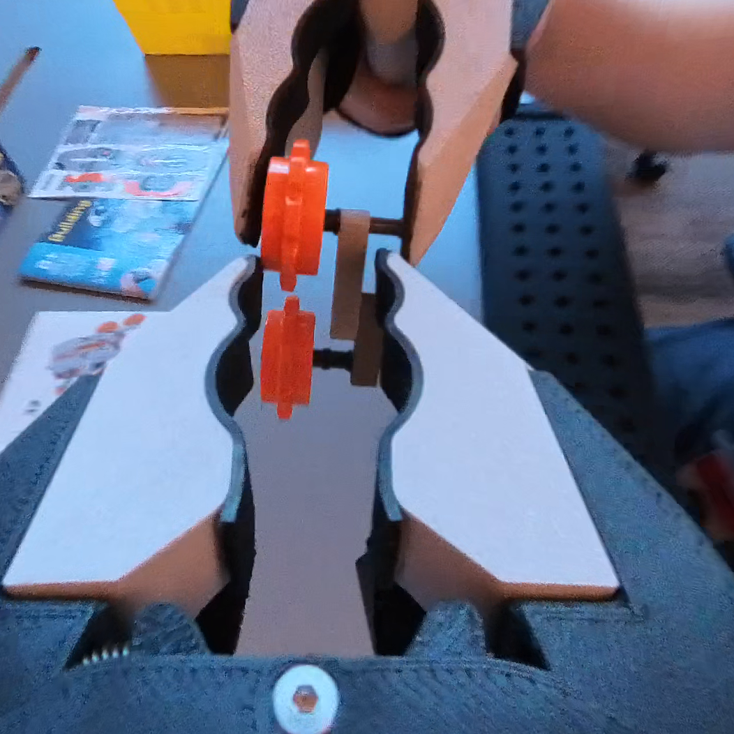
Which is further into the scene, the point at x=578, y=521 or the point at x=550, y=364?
point at x=550, y=364
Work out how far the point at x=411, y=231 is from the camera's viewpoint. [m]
0.145
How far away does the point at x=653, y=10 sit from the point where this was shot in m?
0.306
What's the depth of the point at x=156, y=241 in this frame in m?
0.446
